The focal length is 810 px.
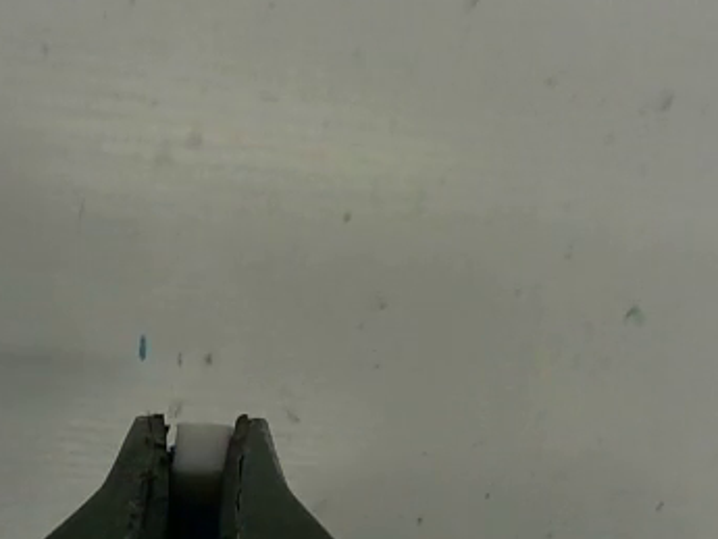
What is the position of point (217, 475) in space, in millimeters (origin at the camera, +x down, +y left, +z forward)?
(31, 22, 122)

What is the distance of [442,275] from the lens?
244 mm

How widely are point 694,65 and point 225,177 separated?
0.156 metres

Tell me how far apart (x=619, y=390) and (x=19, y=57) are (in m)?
0.208

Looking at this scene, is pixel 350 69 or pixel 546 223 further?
pixel 546 223

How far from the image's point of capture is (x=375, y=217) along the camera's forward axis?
0.233 m

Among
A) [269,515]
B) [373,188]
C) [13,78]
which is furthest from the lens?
[373,188]

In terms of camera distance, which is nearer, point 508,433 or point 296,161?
point 296,161

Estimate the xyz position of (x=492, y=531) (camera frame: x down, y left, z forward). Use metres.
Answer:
(0.084, -0.042, 0.262)

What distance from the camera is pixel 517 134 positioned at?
0.813 feet

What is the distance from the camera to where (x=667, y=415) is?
28.4 centimetres

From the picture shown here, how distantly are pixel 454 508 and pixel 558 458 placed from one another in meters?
0.039

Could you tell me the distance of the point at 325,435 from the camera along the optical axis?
23.5 cm

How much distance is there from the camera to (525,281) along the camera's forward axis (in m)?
0.255

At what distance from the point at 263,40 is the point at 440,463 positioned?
0.442 ft

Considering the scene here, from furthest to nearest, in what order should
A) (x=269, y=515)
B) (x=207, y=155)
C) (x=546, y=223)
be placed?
(x=546, y=223)
(x=207, y=155)
(x=269, y=515)

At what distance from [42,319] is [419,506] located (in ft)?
0.414

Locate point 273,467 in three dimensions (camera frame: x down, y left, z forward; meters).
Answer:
(0.028, 0.012, 0.113)

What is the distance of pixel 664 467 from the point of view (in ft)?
0.941

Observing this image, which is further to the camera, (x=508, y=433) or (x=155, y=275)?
(x=508, y=433)

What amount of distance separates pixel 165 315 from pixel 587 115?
0.141 meters

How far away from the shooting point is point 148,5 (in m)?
0.201

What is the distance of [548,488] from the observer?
10.57 inches
